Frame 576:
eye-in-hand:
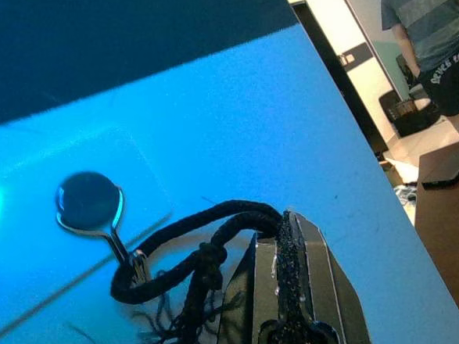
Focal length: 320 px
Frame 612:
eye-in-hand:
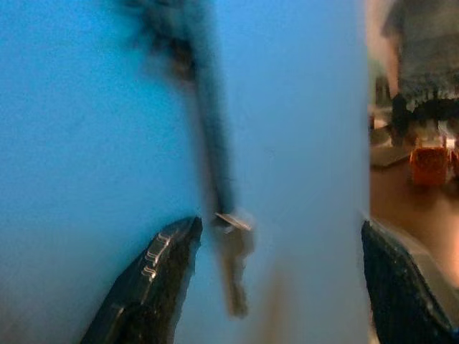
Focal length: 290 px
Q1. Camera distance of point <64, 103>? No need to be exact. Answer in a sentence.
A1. The camera is 3in from point <64, 103>.

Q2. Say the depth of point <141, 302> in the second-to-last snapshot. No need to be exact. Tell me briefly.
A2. Depth: 4in.

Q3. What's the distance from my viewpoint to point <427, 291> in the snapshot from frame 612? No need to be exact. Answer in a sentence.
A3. It's about 3in away.

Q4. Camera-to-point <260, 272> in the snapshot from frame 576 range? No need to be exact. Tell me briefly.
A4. Somewhere near 3in.

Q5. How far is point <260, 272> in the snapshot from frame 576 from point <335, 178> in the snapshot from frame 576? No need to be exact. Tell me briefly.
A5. 5in or so.

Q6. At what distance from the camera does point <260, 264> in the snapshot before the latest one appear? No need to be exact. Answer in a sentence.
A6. It's 3in away.

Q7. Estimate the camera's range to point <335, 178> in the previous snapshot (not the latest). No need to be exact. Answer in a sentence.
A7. It's 7in away.

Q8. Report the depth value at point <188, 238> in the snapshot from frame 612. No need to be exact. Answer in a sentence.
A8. The depth is 4in.

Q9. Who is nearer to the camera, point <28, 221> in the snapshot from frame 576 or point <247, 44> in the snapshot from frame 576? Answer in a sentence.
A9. Point <28, 221> in the snapshot from frame 576 sits closer.

